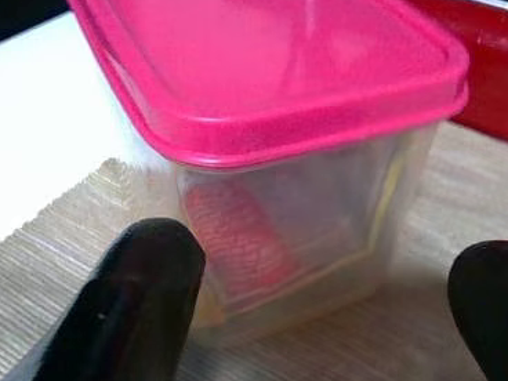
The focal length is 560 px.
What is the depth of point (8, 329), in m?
0.134
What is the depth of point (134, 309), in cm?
7.0
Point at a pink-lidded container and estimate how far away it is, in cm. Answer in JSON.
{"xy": [334, 120], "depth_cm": 9.9}
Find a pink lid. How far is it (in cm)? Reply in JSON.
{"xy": [246, 47], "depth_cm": 10.9}
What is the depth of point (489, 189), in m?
0.185
